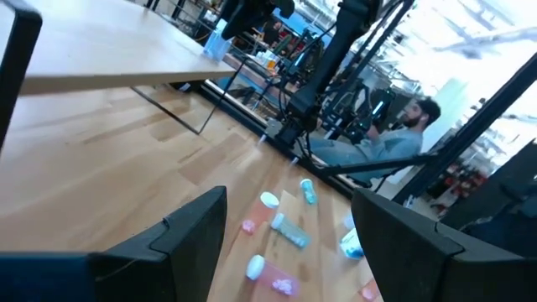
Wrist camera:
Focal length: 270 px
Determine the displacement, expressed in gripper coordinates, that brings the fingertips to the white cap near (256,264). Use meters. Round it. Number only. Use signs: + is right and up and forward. -0.03, -0.18, 0.16
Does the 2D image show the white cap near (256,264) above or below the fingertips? below
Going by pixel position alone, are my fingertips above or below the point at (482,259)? above
